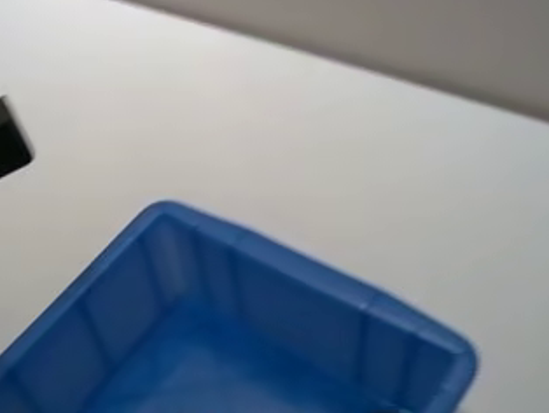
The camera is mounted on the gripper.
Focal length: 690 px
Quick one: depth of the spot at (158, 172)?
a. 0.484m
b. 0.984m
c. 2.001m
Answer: a
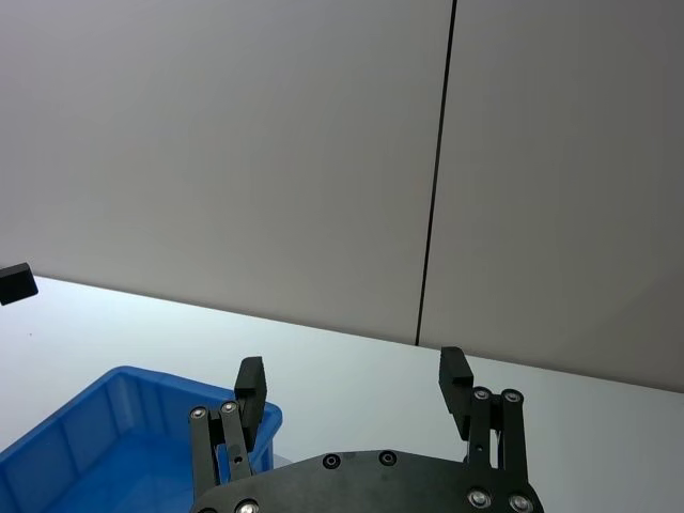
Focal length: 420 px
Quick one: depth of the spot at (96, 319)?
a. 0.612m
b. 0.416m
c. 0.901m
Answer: a
